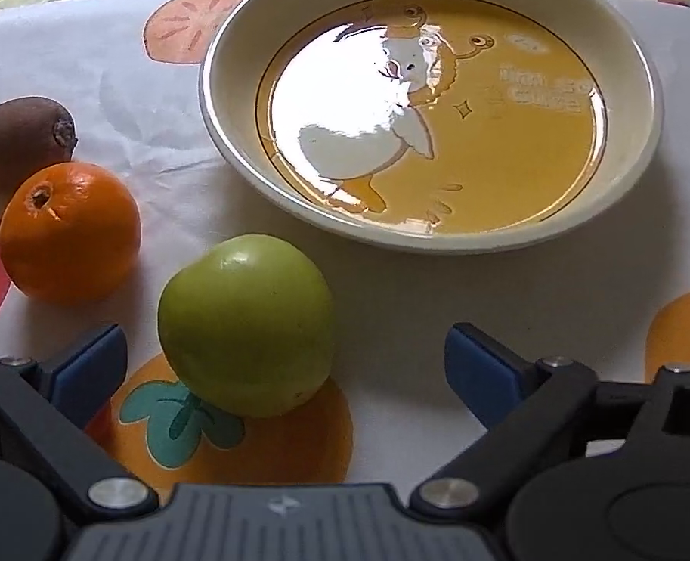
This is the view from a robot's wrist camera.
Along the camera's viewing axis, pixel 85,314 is 209 mm out.
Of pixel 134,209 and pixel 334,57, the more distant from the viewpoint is pixel 334,57.
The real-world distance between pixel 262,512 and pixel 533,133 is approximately 214 mm.
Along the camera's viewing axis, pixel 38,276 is 185 mm out.
